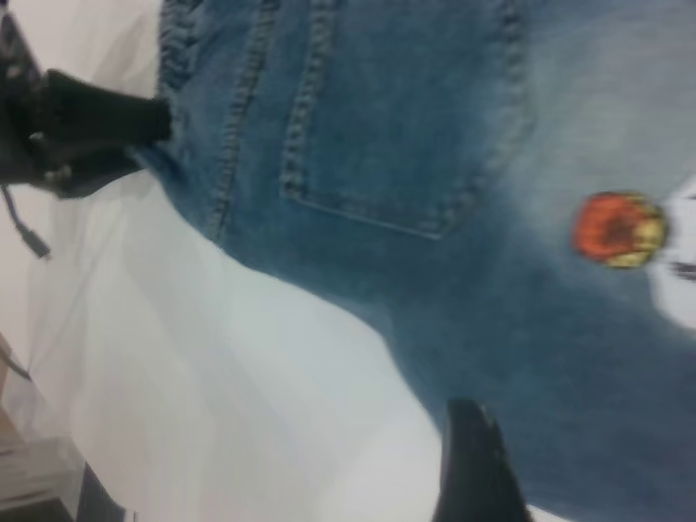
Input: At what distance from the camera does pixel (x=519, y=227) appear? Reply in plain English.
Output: It's roughly 23.5 cm from the lens.
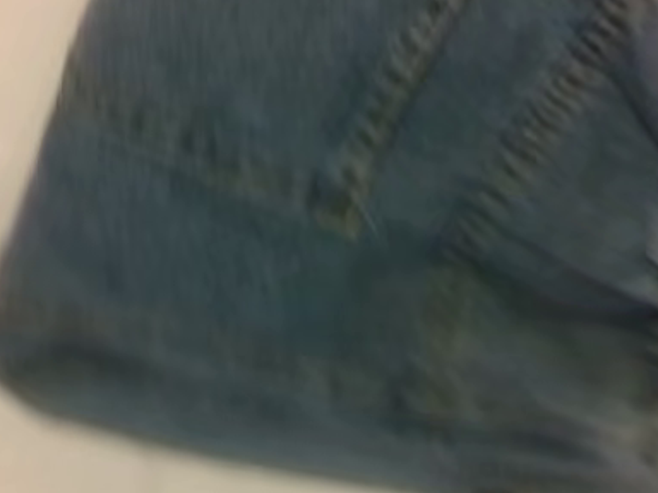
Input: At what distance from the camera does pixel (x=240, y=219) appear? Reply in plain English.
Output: It's roughly 32.9 cm from the lens.
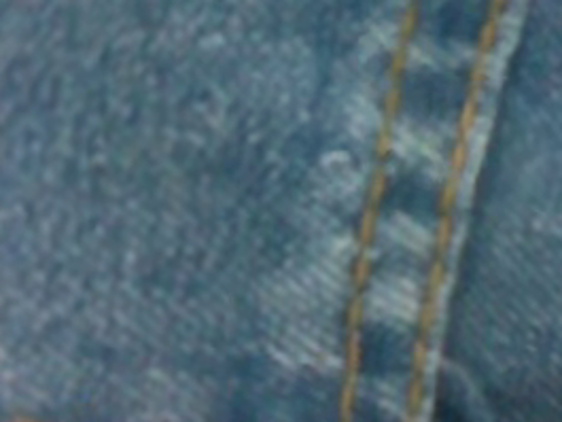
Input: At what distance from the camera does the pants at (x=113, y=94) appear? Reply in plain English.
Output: It's roughly 10.4 cm from the lens.
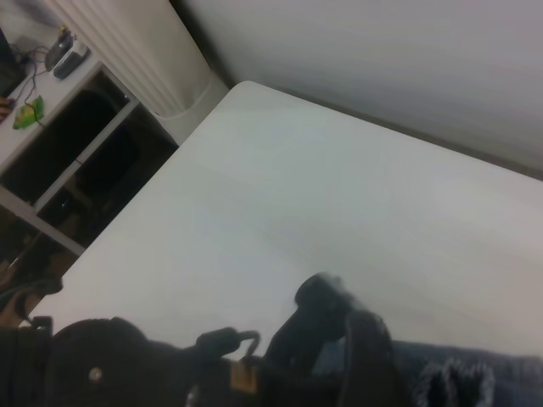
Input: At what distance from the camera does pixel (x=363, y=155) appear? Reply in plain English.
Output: It's roughly 67.5 cm from the lens.
